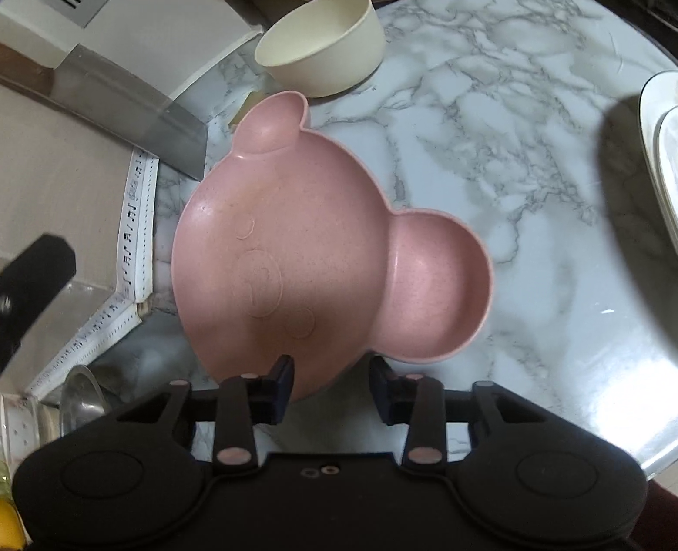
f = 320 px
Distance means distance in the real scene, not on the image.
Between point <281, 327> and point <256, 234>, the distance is 0.074 meters.
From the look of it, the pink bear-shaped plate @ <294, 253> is 0.209 meters from the camera.
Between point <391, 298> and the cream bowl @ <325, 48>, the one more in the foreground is point <391, 298>.
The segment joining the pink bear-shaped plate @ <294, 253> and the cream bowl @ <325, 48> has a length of 0.147 meters.
